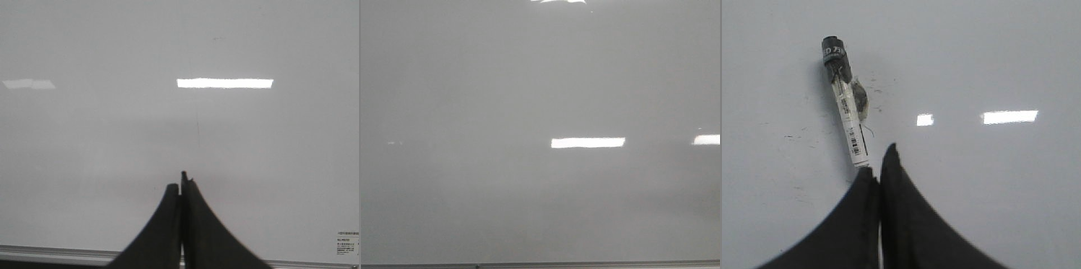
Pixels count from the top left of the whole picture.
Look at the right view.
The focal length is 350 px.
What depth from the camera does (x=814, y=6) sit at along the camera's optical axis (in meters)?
0.33

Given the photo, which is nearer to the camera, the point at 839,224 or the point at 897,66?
the point at 839,224

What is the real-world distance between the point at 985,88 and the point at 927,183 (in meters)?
0.10

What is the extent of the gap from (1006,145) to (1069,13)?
0.14m

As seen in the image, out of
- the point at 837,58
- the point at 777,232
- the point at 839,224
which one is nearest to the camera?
the point at 839,224

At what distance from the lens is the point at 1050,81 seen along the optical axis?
0.33m

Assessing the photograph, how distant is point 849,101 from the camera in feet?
0.97

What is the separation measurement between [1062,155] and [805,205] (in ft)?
0.77

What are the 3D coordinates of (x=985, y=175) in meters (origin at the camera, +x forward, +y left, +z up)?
(0.324, -0.074, -0.036)

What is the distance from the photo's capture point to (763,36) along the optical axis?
0.32 m

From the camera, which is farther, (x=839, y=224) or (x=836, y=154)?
(x=836, y=154)

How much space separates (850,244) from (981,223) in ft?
0.87

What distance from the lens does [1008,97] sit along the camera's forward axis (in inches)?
12.90

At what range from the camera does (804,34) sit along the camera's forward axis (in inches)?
12.80

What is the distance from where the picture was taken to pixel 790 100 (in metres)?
0.32

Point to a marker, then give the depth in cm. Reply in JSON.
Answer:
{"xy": [845, 101], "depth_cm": 29.6}

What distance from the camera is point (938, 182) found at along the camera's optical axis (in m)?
0.32

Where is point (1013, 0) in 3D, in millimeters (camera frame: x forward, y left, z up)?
(331, -104, 125)
